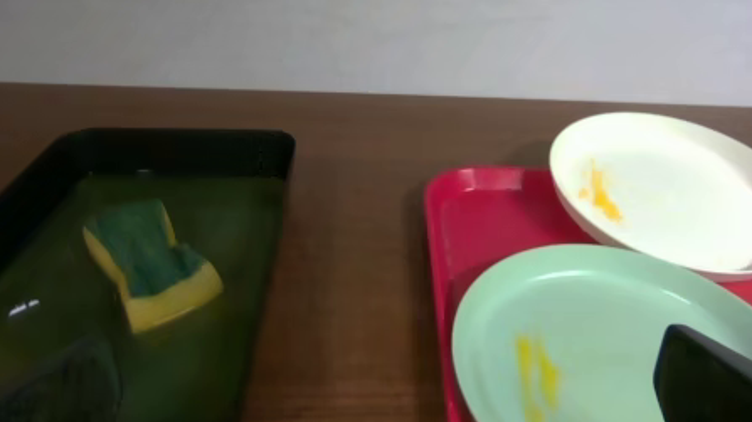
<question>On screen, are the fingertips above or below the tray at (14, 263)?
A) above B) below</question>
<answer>B</answer>
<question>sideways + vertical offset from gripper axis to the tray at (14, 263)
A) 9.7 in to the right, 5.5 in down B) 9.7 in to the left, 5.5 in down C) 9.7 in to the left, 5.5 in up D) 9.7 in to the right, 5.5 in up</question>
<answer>B</answer>
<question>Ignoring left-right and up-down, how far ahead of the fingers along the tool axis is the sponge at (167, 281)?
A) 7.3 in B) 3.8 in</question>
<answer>A</answer>
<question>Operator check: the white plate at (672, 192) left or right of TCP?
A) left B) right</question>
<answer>B</answer>
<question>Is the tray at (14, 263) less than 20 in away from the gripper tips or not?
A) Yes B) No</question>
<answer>A</answer>
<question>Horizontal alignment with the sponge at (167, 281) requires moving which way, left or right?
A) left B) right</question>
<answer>A</answer>
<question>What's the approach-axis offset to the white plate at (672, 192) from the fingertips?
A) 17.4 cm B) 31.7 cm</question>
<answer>B</answer>
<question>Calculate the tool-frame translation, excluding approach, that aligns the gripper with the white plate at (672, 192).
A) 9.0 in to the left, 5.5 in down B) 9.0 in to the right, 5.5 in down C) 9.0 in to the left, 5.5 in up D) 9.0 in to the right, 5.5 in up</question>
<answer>B</answer>
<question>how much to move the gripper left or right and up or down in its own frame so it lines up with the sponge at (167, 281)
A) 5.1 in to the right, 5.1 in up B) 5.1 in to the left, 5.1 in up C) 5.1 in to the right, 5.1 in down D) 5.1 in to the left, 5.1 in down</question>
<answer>D</answer>
